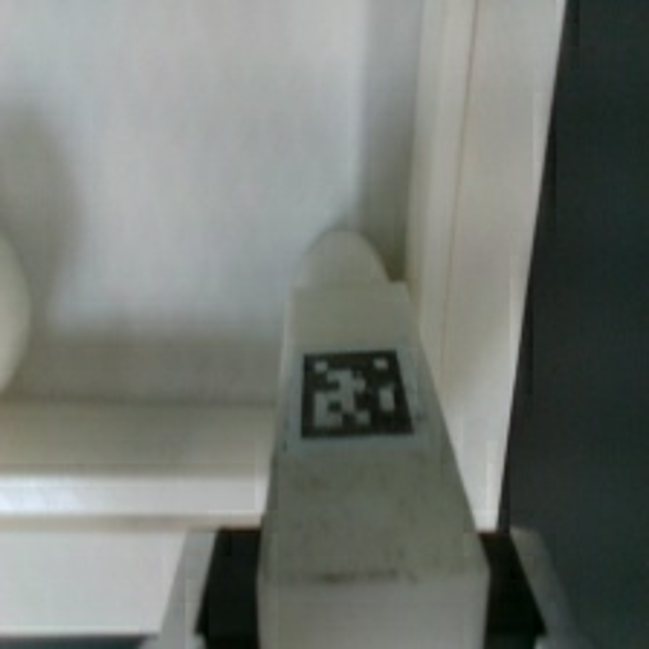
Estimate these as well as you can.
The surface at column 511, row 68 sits 11.0 centimetres from the camera.
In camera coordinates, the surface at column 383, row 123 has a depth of 13.6 centimetres.
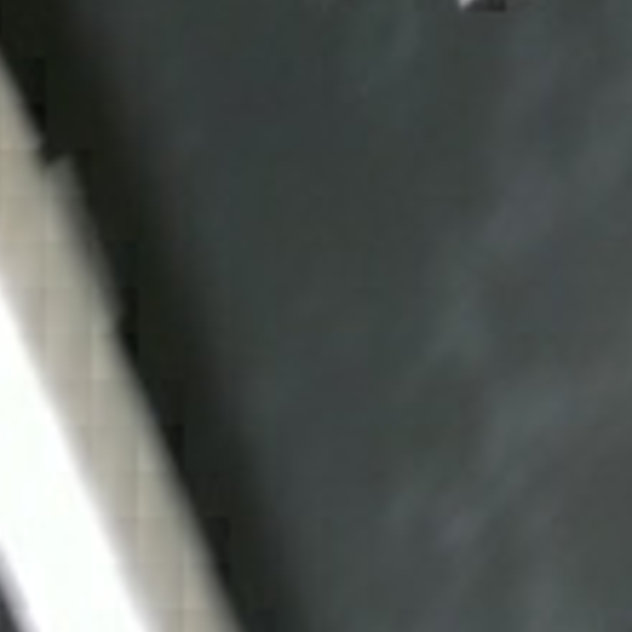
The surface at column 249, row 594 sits 21.8 centimetres from the camera.
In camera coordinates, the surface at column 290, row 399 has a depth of 20.5 centimetres.
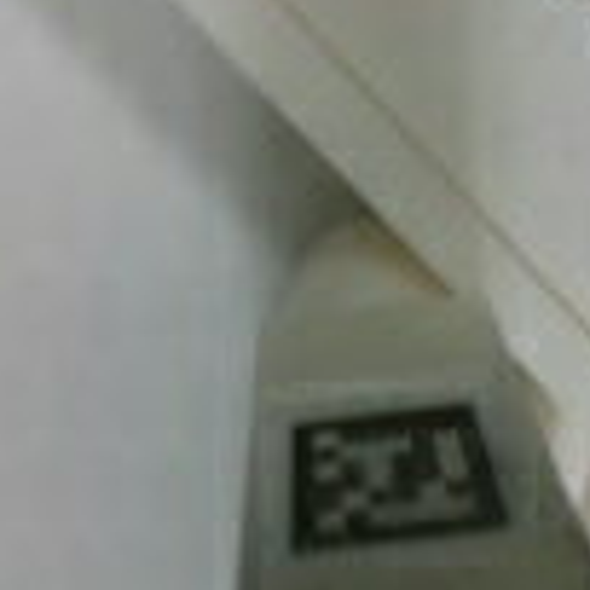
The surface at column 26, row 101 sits 14.6 centimetres from the camera.
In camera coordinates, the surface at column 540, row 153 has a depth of 12.2 centimetres.
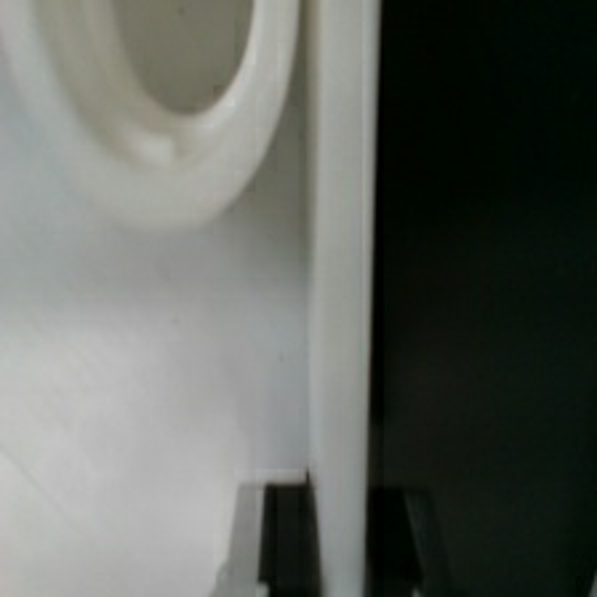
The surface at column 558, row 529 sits 11.3 centimetres from the camera.
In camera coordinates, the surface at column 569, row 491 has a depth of 11.1 centimetres.
